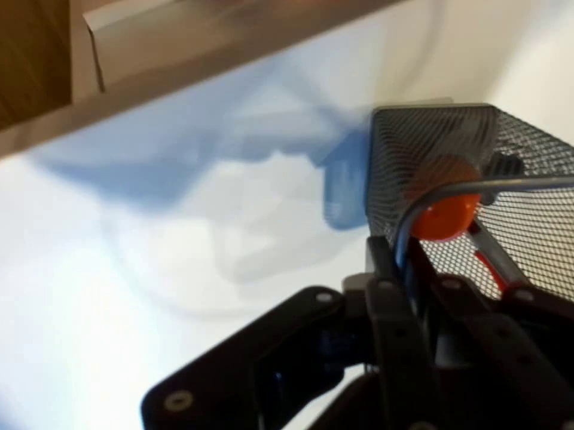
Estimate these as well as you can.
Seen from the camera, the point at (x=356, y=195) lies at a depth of 26.4 centimetres.
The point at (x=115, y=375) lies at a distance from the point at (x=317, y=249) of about 14.2 centimetres.
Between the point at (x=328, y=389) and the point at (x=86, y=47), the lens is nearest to the point at (x=328, y=389).
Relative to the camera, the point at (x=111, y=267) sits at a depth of 22.8 centimetres.
